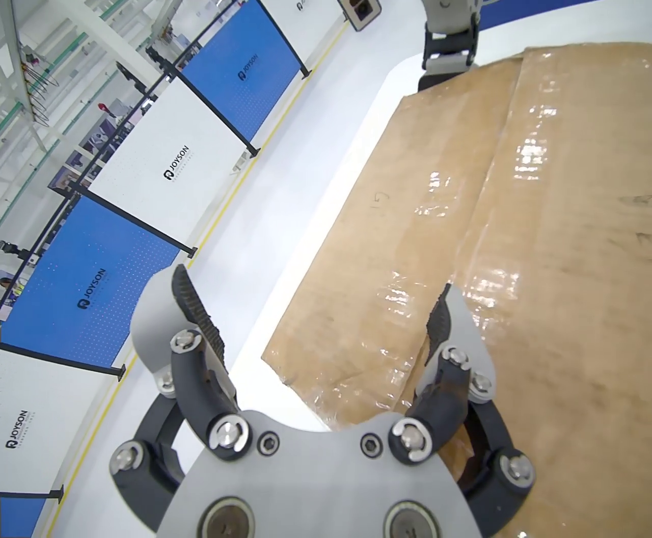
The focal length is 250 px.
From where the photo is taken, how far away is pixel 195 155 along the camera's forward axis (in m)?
2.58

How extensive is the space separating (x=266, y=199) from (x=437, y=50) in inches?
84.30

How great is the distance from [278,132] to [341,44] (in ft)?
5.58

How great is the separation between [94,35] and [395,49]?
2965mm

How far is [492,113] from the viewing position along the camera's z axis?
18.0cm

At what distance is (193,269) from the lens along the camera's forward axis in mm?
2443

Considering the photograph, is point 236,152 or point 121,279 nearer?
point 121,279

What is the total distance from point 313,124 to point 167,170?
1.56 m

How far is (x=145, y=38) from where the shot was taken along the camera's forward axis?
427.2cm

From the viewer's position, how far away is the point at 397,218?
190 mm

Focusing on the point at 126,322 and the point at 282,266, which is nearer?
the point at 282,266

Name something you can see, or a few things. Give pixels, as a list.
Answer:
- box (551,228)

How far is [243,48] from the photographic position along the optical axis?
2.71m

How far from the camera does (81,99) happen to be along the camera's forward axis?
4035 millimetres

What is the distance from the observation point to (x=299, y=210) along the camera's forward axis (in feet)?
6.04

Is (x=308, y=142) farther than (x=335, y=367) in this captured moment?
Yes

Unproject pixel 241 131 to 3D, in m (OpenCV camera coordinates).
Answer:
(-0.895, -1.706, 2.868)

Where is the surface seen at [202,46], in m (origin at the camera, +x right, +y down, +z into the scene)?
(-1.239, -2.501, 2.503)
